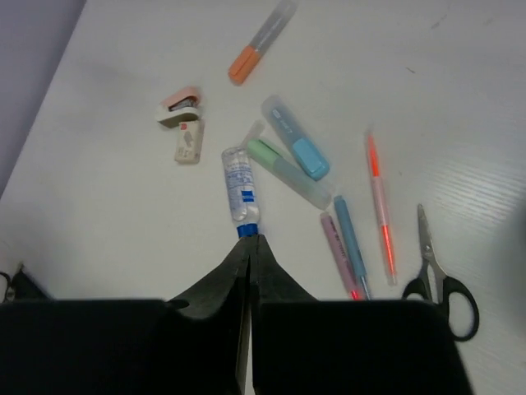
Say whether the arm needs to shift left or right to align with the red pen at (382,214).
right
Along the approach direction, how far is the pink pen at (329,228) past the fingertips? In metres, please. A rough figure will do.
0.10 metres
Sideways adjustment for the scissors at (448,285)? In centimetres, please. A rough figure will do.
right by 16 centimetres
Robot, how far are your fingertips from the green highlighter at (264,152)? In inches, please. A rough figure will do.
9 inches
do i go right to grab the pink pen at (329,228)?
yep
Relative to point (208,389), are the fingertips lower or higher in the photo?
higher
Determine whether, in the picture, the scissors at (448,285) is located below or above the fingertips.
below
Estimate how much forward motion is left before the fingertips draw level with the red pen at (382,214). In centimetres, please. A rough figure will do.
10 centimetres
